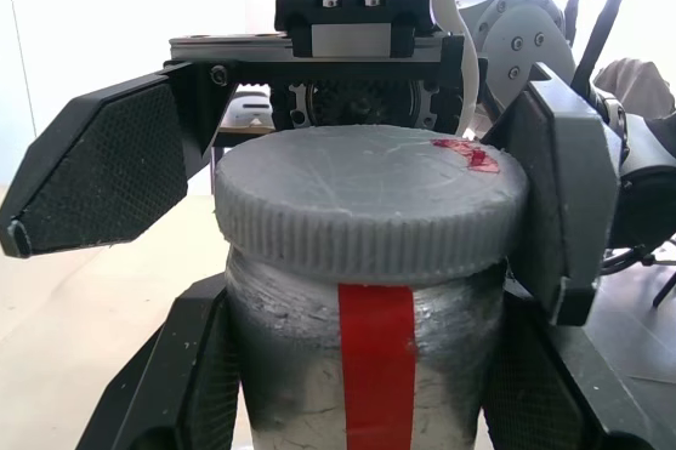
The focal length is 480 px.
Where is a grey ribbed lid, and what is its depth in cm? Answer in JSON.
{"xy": [342, 204], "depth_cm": 6.1}
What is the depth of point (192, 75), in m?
0.11
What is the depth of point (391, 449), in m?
0.07
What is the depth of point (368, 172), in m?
0.07
